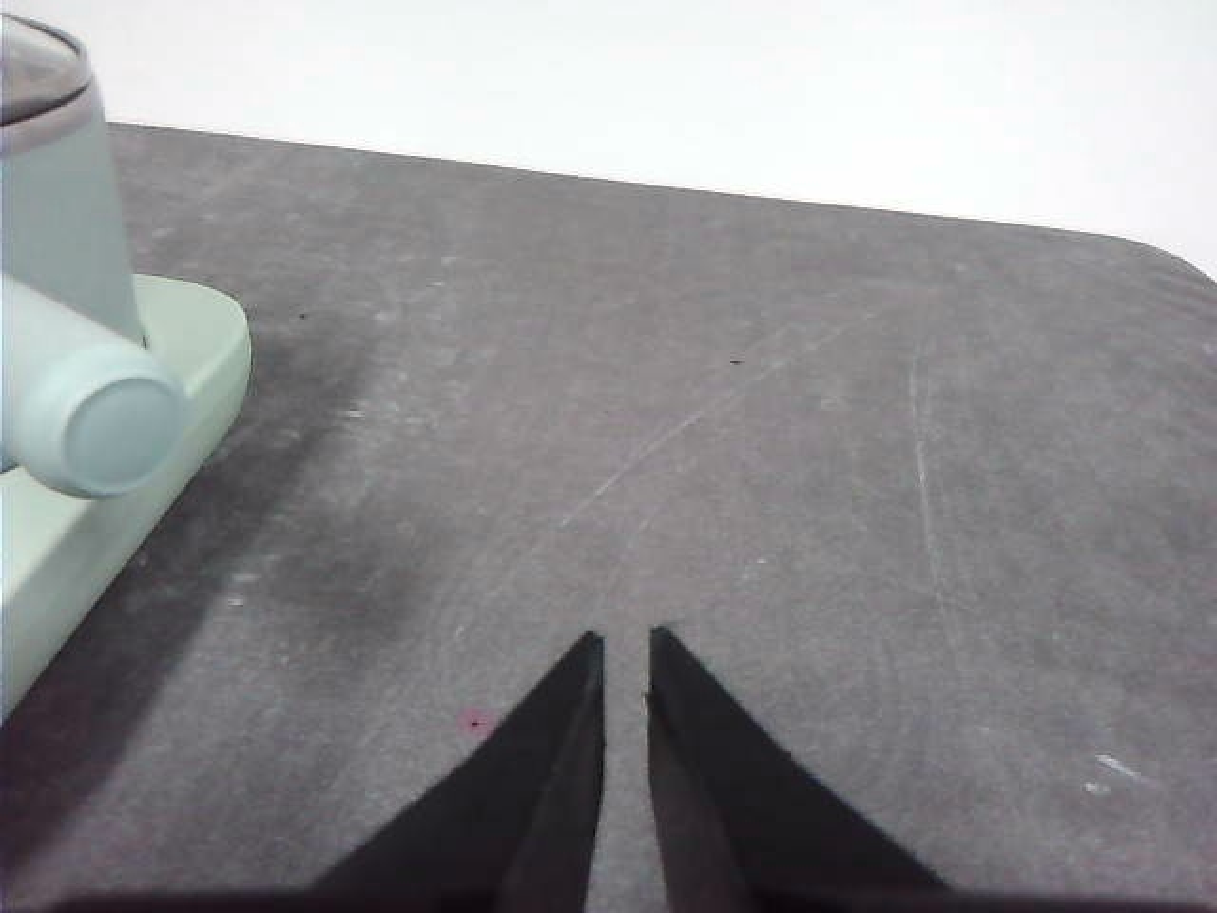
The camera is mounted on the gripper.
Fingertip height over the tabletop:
0.115 m.
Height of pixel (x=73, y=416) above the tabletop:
0.115 m.
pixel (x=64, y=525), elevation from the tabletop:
0.054 m.
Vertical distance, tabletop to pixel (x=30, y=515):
0.055 m.
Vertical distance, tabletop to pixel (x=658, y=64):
0.088 m.
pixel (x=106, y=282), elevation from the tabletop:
0.090 m.
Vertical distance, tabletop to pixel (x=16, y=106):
0.144 m.
